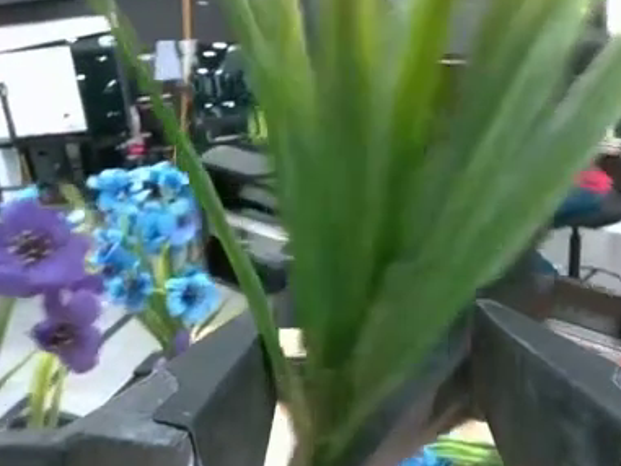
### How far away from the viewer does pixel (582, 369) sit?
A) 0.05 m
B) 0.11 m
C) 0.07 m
C) 0.07 m

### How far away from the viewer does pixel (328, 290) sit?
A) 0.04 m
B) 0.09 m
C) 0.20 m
B) 0.09 m

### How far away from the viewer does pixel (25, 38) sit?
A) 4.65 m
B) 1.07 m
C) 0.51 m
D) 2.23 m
A) 4.65 m

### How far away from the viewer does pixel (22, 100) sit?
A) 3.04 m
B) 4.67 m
B) 4.67 m

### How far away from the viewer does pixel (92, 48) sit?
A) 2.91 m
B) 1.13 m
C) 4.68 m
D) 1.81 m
C) 4.68 m

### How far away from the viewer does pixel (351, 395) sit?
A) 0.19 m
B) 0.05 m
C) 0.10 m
C) 0.10 m

